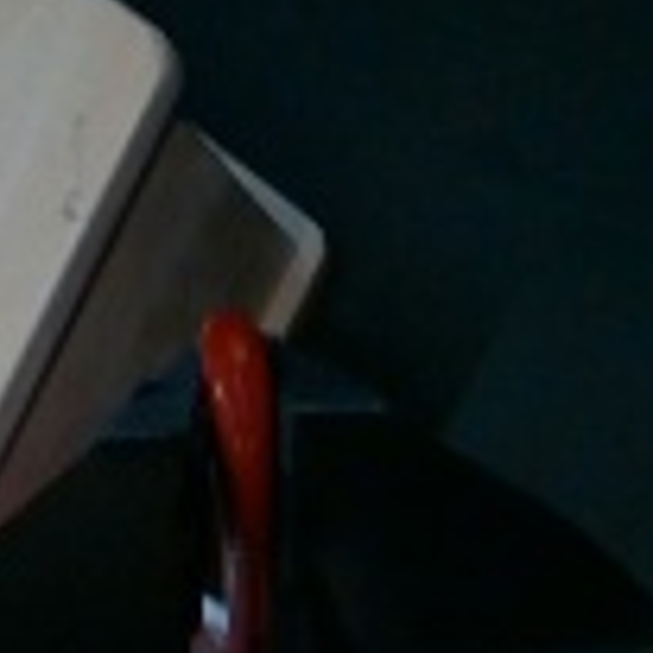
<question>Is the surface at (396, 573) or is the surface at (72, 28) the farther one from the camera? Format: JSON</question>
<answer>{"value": "surface at (72, 28)"}</answer>
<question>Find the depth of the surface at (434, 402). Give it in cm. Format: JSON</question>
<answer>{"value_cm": 29.7}</answer>
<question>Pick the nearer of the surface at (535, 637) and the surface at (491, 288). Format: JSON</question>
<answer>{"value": "surface at (535, 637)"}</answer>
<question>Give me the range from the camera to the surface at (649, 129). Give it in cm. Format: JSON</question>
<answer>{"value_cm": 29.2}</answer>
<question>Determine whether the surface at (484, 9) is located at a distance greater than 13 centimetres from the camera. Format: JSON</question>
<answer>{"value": true}</answer>
